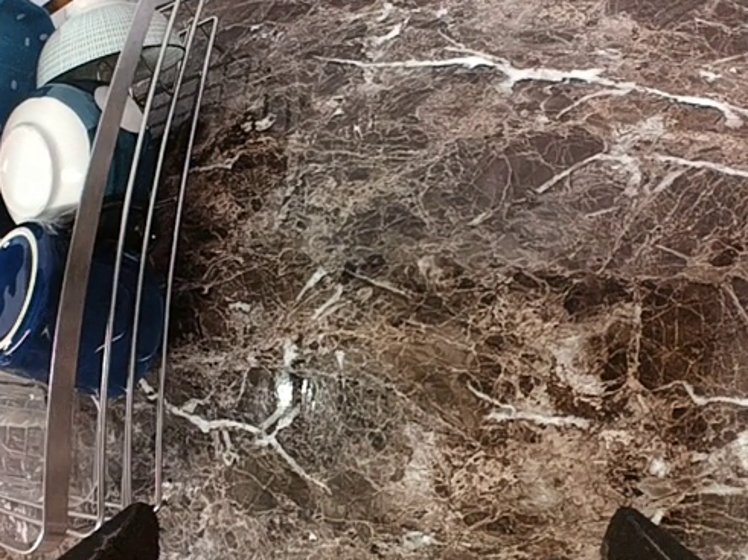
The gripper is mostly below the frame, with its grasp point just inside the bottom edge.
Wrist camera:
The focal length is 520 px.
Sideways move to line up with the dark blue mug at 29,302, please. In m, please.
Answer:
0.169m to the left
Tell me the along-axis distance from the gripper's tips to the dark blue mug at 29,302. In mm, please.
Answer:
123mm
